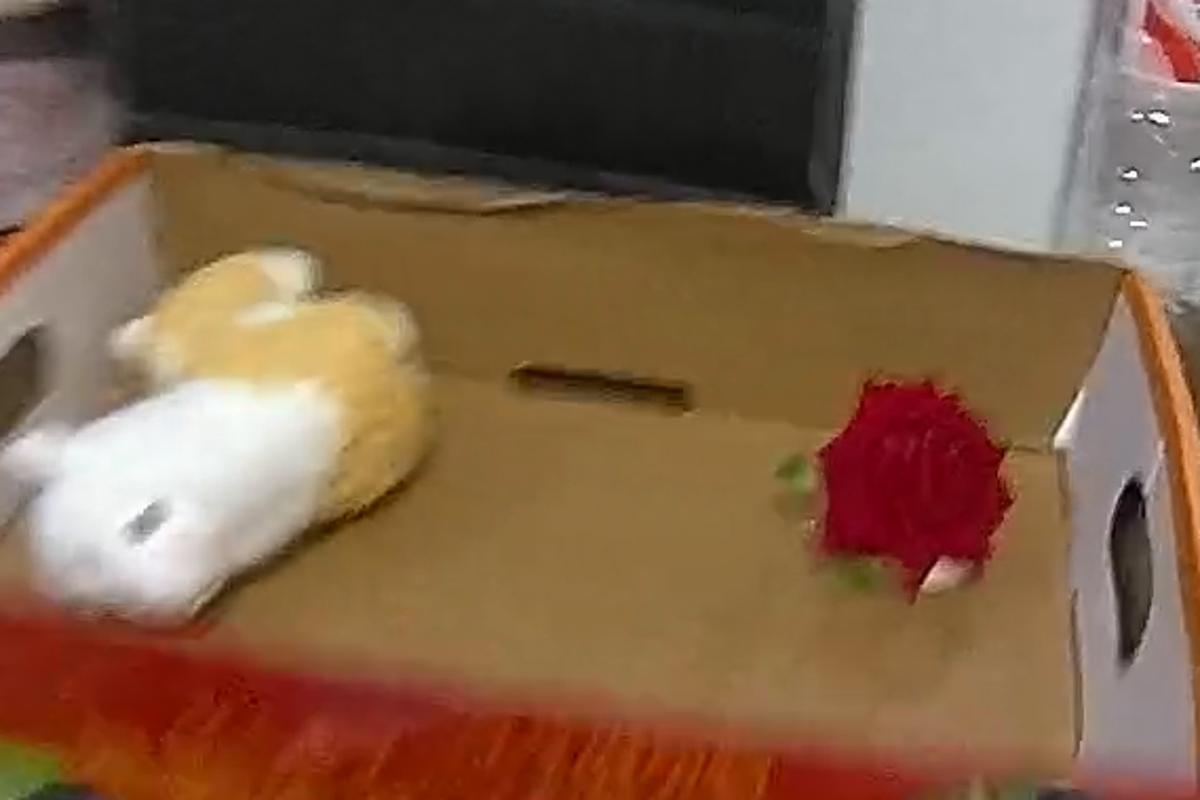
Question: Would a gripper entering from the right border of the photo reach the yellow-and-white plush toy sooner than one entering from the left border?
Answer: No

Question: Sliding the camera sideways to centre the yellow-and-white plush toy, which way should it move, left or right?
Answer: Left

